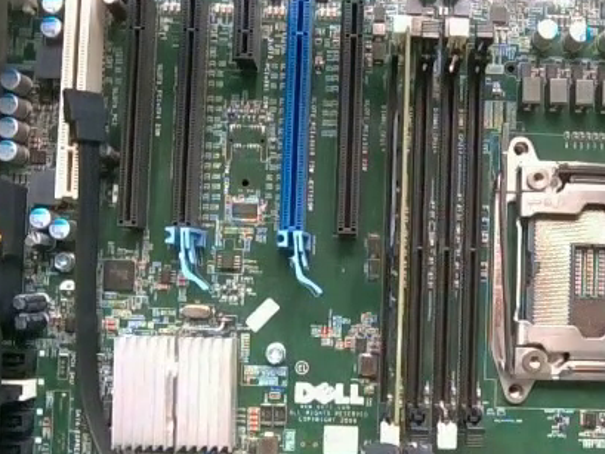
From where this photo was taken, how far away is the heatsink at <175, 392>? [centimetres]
21.7
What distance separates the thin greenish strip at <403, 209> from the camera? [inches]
8.5
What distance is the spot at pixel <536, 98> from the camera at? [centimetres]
22.1
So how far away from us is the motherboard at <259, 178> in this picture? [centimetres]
23.2
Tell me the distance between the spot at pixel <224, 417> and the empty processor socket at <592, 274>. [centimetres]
15.1
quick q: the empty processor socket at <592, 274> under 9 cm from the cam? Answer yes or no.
no
